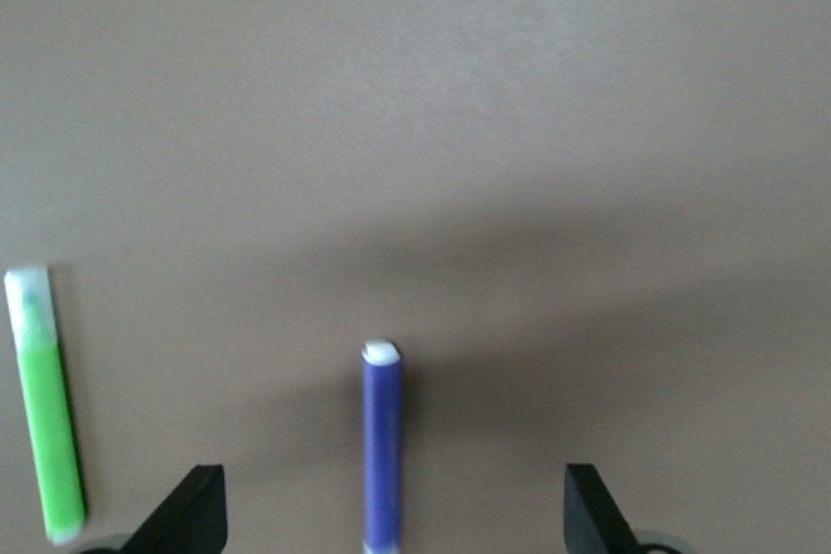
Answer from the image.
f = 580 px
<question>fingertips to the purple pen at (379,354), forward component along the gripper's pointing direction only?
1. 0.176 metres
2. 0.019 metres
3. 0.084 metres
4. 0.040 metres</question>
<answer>3</answer>
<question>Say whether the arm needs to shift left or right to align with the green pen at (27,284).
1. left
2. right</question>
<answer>1</answer>
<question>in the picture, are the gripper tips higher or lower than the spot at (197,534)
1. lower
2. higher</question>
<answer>2</answer>
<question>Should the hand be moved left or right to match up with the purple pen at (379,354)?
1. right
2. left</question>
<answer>2</answer>
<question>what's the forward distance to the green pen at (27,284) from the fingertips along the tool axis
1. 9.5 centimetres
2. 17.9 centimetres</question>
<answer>1</answer>
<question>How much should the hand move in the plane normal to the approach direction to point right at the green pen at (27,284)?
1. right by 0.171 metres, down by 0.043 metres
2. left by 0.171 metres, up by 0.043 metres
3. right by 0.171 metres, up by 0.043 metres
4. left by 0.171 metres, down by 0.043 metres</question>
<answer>2</answer>
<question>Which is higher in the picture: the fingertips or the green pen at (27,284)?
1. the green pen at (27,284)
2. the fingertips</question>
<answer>1</answer>
